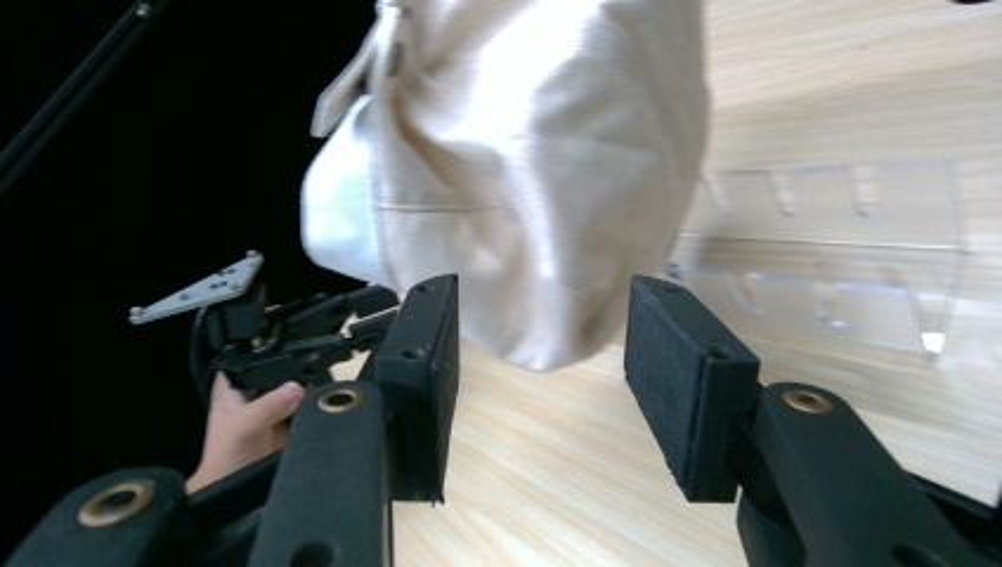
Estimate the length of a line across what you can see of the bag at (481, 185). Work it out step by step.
Actual size ≈ 16.6 cm
Edge pixels: (303, 185), (693, 185)
Size in pixels = 693 - 303 = 390 px
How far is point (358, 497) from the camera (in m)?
0.05
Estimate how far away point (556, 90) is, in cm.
16.9
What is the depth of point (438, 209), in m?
0.19
